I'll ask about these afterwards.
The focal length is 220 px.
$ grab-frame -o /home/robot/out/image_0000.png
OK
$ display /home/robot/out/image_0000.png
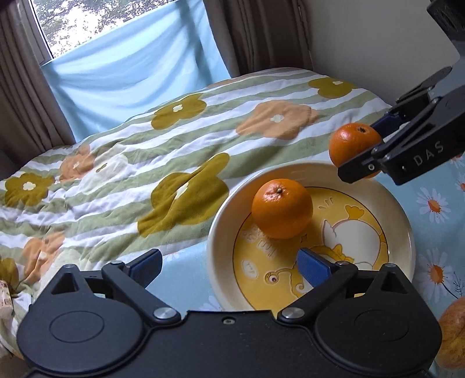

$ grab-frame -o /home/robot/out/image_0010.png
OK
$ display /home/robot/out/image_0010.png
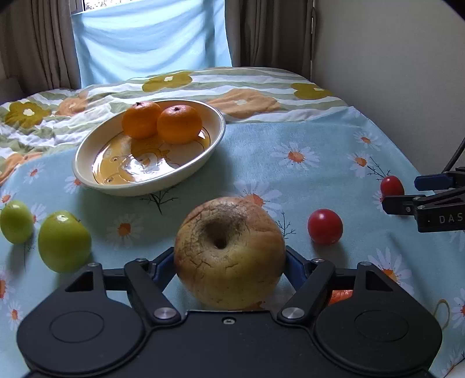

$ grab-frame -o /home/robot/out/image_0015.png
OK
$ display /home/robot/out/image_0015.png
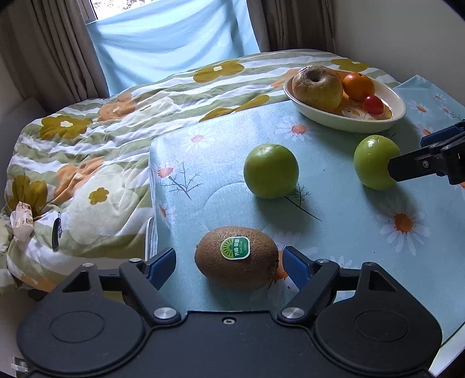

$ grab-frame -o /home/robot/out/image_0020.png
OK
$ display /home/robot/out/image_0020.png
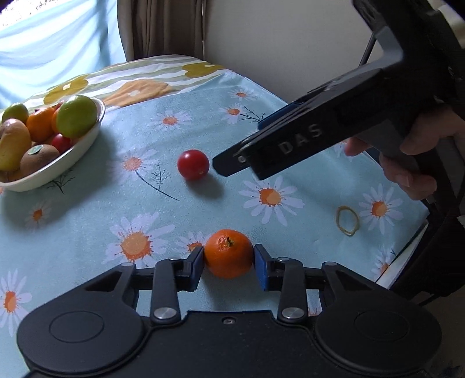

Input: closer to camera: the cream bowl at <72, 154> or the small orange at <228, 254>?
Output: The small orange
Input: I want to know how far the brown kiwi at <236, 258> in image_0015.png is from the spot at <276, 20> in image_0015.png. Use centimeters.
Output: 159.2 centimetres
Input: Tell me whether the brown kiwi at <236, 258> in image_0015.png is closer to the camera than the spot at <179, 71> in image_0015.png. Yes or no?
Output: Yes
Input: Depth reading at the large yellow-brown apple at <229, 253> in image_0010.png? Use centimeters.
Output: 10.8 centimetres
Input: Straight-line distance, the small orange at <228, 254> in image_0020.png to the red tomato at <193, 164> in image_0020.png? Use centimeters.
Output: 10.3 centimetres
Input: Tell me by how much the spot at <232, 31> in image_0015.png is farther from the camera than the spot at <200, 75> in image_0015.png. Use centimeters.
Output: 22.2 centimetres
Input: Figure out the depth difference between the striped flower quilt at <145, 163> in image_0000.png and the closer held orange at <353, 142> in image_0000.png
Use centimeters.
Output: 58.2 centimetres
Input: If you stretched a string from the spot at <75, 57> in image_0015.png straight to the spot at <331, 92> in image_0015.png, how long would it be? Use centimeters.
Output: 154.0 centimetres
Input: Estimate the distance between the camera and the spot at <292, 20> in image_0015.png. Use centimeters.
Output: 104.8 centimetres
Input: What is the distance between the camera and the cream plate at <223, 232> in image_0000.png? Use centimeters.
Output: 21.7 centimetres
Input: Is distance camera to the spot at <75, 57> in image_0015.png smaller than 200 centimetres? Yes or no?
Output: Yes
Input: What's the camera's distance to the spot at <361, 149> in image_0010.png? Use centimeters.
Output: 28.1 centimetres
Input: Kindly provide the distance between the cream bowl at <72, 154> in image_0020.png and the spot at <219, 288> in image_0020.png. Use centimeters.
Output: 20.7 centimetres
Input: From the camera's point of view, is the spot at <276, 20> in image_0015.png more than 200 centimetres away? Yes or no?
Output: No
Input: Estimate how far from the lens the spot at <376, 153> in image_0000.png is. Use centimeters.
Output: 12.0 centimetres
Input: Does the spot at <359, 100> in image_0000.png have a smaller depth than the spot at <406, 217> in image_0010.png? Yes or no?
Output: No
